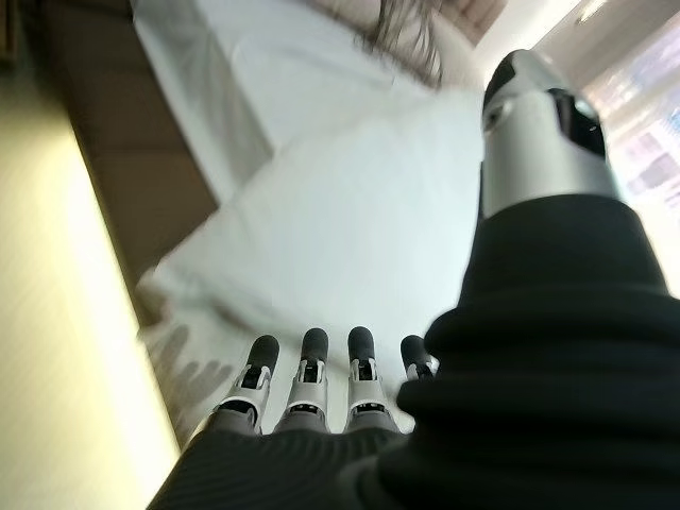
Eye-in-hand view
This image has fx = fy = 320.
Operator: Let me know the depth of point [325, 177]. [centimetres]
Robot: 40.8
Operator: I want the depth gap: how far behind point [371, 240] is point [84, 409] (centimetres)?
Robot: 7.7
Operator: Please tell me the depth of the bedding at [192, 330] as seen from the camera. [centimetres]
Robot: 37.1
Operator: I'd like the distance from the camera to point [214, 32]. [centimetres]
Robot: 54.6
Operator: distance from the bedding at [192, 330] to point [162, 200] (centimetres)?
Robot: 24.4
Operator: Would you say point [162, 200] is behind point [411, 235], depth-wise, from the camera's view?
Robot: yep
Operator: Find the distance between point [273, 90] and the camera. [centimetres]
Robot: 54.6
